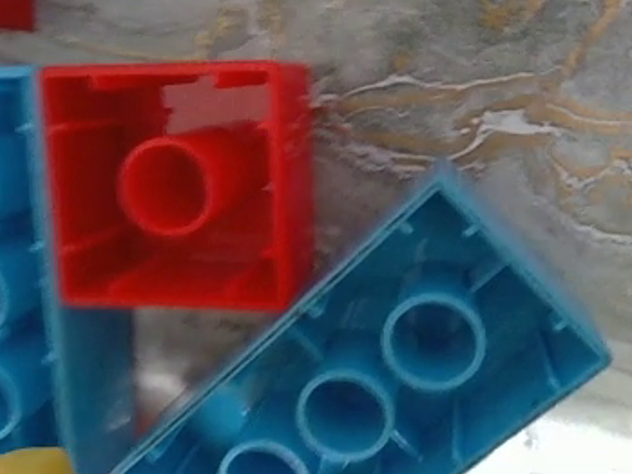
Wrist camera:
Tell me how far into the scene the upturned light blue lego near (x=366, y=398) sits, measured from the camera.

10.0 cm.

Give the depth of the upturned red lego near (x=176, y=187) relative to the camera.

Estimated at 9.6 cm.

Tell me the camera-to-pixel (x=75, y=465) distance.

About 10.4 cm.

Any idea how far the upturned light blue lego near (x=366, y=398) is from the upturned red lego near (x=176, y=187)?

Just about 3.9 cm.

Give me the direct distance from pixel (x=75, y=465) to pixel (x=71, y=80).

My estimate is 5.5 cm.

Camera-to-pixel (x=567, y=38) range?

Depth: 9.9 cm.

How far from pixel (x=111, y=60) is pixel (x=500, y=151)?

Straight line: 6.3 cm.

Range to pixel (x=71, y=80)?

The depth is 9.2 cm.

